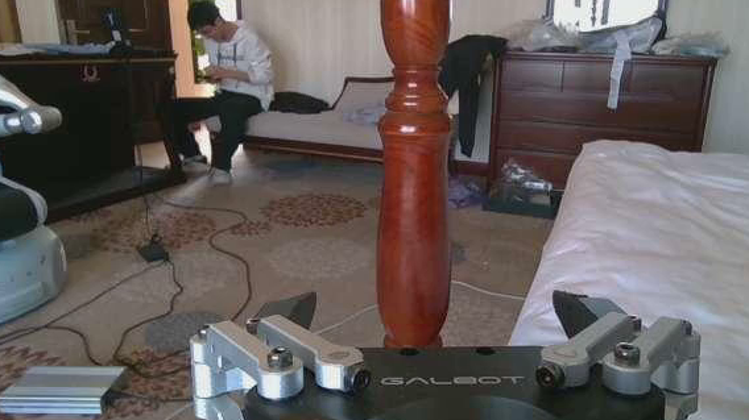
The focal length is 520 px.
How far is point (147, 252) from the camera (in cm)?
223.4
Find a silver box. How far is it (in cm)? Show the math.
Location: (58, 387)
Endpoints: (4, 391), (110, 391)
Size in pixels = 110 − 4 = 106 px
True size ≈ 25.4 cm
Depth = focal length × true size / size in pixels = 520 × 25.4 / 106 = 124.6 cm
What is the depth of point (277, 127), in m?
3.531
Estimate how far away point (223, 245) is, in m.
2.360
